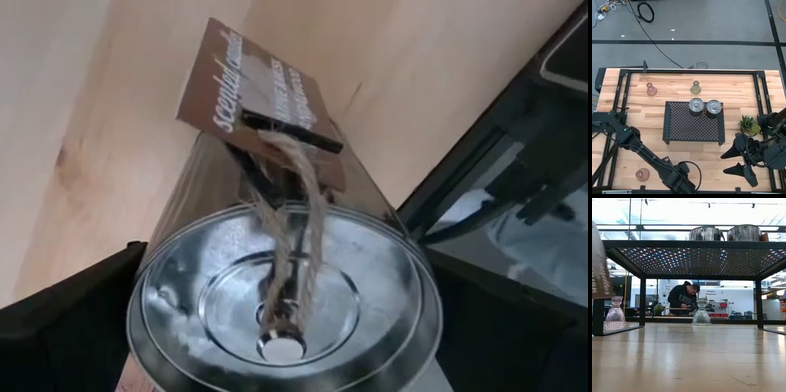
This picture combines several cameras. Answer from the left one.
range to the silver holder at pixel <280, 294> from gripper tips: 2.9 centimetres
